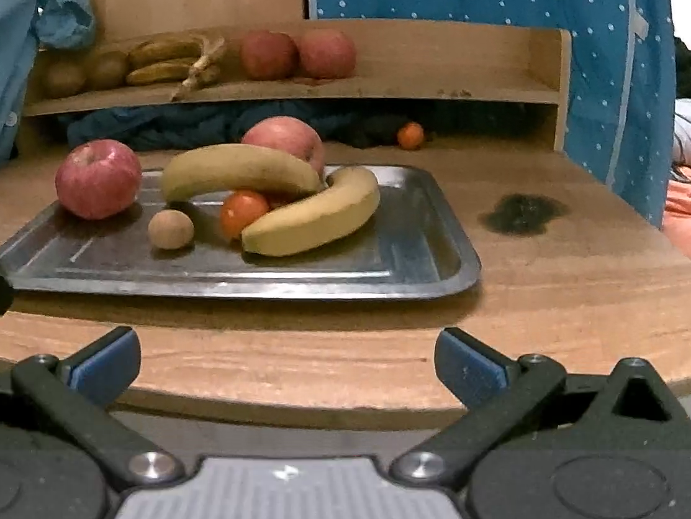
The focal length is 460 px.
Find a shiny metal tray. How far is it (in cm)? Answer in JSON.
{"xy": [415, 250], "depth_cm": 27.0}
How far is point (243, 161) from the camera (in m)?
0.285
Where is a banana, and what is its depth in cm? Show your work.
Position in the image: (339, 211)
Opposite edges: (301, 200), (327, 242)
Span in pixels = sqrt((327 - 301)^2 + (242 - 200)^2) = 49 px
Actual span ≈ 2.9 cm
Distance = focal length * actual span / span in pixels = 460 * 2.9 / 49 = 27.2 cm
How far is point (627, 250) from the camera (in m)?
0.242
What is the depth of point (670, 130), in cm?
42.5
